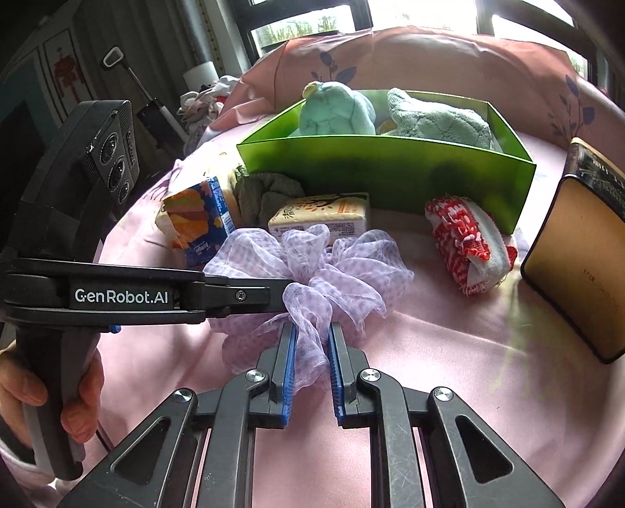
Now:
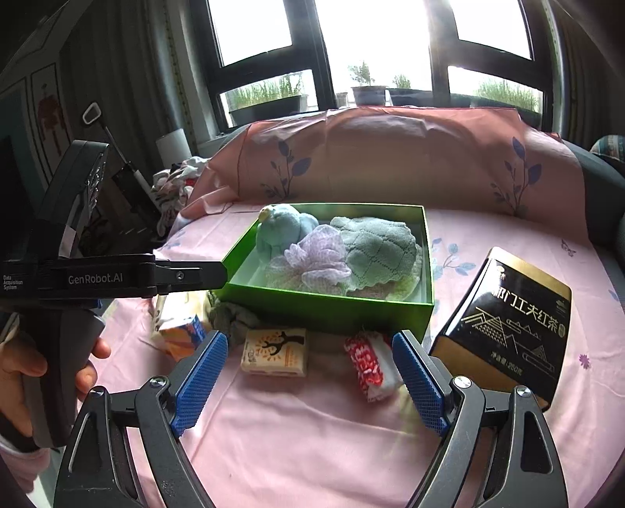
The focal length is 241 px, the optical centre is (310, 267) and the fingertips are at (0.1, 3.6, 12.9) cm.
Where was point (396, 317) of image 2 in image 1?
[493, 179]
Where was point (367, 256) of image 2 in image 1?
[439, 130]
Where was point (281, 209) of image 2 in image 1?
[331, 83]
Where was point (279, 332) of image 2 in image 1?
[332, 194]
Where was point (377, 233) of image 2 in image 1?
[446, 109]
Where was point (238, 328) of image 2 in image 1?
[273, 199]
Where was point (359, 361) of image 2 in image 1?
[456, 223]
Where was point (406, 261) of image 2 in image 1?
[482, 143]
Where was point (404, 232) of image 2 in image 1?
[475, 117]
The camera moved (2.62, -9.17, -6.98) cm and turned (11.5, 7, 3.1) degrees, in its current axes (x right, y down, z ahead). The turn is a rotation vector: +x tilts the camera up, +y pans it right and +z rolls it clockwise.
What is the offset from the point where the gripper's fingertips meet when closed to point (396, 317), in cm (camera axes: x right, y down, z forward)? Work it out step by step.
Match in image 1: (493, 179)
Lens distortion: too large to triangulate
Estimated depth ≈ 22.7 cm
Right of the camera ≈ 8.6 cm
Down from the camera ≈ 5.0 cm
Offset = (right, down, depth) - fingertips = (8.6, 5.0, 22.7) - (0.1, 3.6, 12.9) = (8.5, 1.4, 9.8) cm
Between the fingers? no
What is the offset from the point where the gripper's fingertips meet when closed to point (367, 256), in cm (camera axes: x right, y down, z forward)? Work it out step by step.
Match in image 1: (439, 130)
Lens distortion: too large to triangulate
Estimated depth ≈ 30.6 cm
Right of the camera ≈ 7.4 cm
Down from the camera ≈ -1.4 cm
Offset = (right, down, depth) - fingertips = (7.4, -1.4, 30.6) - (0.1, 3.6, 12.9) = (7.3, -5.0, 17.7) cm
Between the fingers? no
